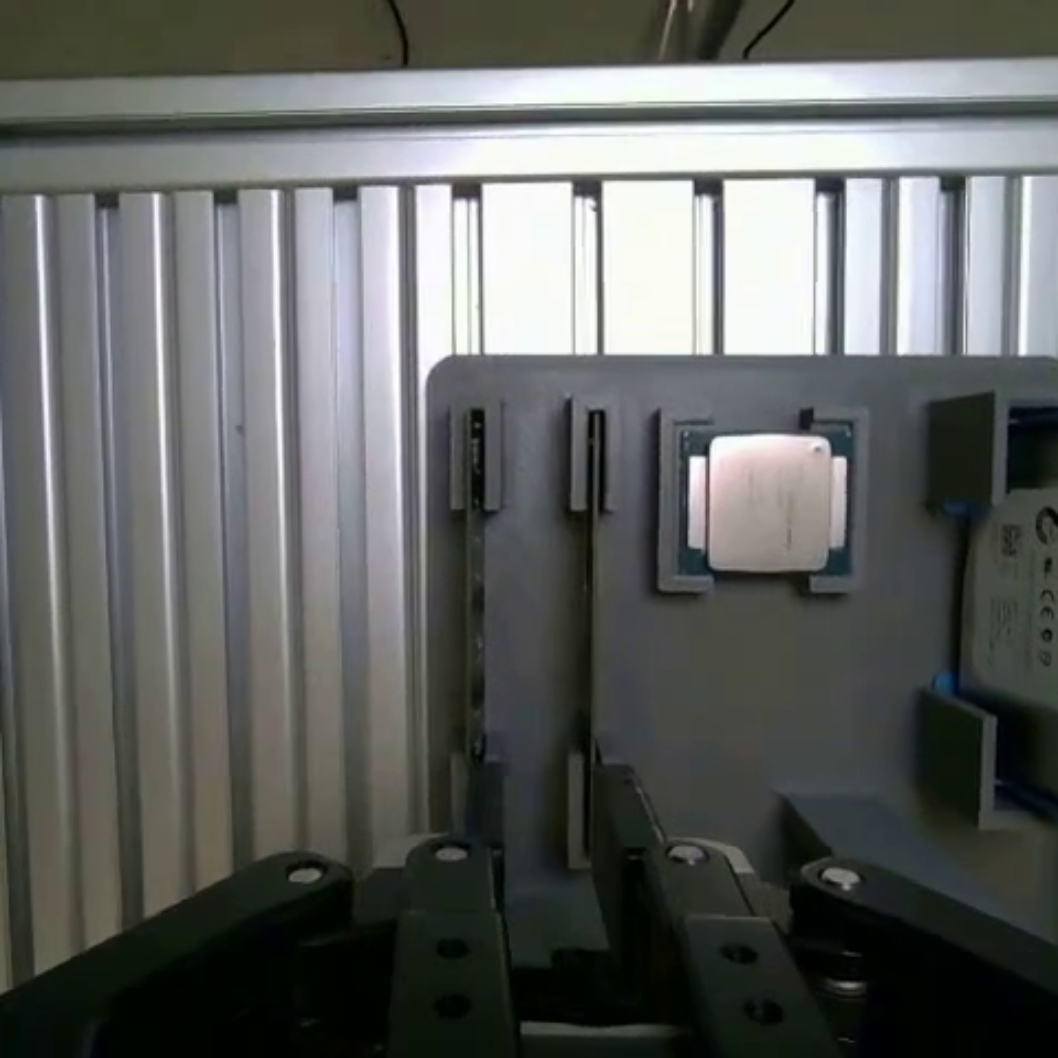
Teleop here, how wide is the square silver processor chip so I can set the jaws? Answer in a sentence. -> The width of the square silver processor chip is 4.3 centimetres.
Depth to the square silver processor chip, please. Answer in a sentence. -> In this image, the depth of the square silver processor chip is roughly 26.6 centimetres.
